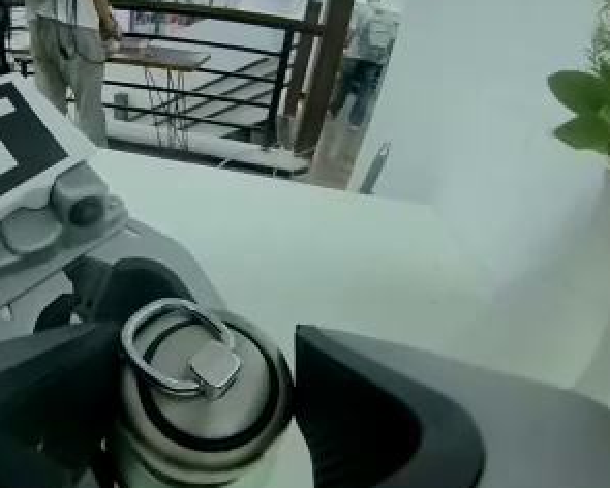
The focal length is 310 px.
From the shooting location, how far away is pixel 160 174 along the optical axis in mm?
404

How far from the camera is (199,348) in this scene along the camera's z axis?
0.090 meters

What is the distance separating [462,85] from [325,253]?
38.0cm

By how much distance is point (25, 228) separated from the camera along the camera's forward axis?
103 millimetres

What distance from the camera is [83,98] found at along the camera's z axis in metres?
1.007

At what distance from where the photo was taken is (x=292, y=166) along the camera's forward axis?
2.070 metres

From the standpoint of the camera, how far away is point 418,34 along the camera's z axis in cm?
59.9

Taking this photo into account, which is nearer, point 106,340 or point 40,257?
point 106,340

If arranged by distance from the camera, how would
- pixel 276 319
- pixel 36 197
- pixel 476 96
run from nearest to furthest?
pixel 36 197 → pixel 276 319 → pixel 476 96

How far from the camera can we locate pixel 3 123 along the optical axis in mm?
91

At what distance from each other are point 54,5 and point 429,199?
1437mm

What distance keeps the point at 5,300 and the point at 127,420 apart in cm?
8.4

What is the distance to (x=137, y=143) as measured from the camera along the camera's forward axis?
1.863 meters

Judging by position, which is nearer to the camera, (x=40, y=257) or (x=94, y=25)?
(x=40, y=257)

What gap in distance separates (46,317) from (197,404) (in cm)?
9.1

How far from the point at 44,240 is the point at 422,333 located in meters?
0.328

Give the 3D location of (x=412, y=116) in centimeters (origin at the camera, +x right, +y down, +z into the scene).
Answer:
(23.7, -25.6, 63.2)

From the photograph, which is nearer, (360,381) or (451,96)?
(360,381)

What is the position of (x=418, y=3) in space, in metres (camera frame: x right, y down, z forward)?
(0.294, -0.520, 0.587)

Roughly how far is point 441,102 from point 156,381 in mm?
619

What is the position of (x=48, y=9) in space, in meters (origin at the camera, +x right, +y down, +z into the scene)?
(-0.966, -0.910, 0.709)

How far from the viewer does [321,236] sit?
1.308 feet

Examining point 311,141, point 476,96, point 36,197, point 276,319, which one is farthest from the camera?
point 311,141
